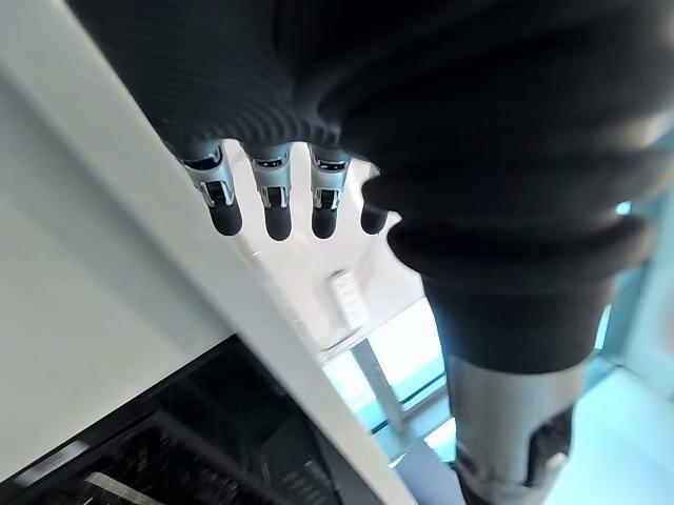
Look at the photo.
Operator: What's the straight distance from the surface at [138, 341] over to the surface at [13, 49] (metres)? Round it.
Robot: The distance is about 0.17 m.
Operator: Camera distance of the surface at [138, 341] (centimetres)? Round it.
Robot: 22 cm.
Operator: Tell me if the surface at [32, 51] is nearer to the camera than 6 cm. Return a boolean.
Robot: false
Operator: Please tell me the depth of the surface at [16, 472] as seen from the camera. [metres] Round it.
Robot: The depth is 0.21 m.
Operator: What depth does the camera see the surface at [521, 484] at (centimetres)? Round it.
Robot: The camera is 11 cm from the surface at [521, 484].
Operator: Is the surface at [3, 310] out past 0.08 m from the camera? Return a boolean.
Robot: true
